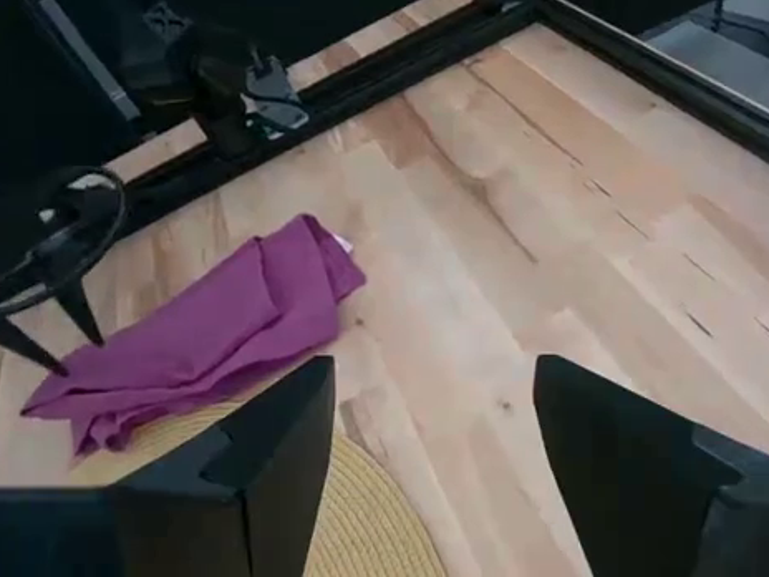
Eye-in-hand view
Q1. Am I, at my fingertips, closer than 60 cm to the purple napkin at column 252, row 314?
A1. yep

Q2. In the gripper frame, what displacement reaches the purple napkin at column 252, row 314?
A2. 11.6 cm to the left, 12.7 cm down and 31.1 cm forward

